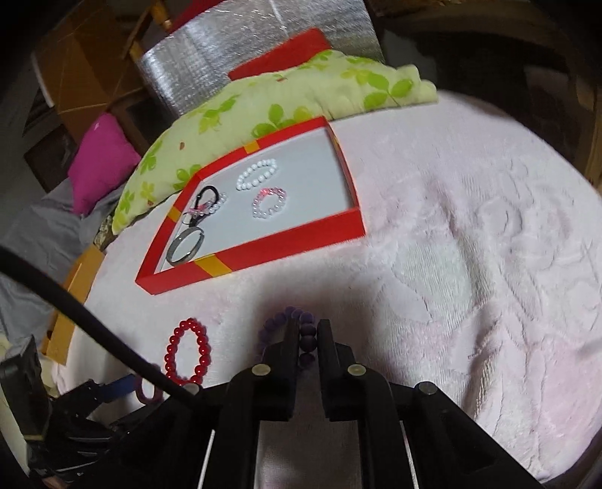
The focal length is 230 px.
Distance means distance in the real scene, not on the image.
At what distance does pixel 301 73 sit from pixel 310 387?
495mm

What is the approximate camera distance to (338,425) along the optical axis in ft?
0.36

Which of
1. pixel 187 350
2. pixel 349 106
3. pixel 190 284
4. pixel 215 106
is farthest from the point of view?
pixel 215 106

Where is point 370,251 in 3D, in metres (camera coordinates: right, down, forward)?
(0.050, -0.010, 0.172)

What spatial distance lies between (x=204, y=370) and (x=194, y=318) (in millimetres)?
57

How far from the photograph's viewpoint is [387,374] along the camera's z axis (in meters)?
0.12

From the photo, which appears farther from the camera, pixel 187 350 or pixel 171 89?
pixel 171 89

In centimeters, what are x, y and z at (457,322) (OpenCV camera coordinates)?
(9.3, 3.5, 11.6)

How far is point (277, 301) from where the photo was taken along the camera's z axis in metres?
0.17

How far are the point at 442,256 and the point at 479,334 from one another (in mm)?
65

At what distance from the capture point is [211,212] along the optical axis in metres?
0.29

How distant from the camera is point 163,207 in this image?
452 millimetres

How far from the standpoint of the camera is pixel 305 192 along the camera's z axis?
0.24 metres

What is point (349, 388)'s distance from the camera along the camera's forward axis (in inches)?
2.73

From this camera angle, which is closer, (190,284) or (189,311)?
(189,311)

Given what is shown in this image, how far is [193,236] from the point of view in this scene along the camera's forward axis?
0.28m

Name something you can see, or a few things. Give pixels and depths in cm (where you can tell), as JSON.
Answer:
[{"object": "red box", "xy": [263, 256], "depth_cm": 19.6}, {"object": "red bead bracelet", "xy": [187, 351]}, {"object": "purple bead bracelet", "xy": [307, 338]}]

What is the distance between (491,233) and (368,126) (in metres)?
0.28
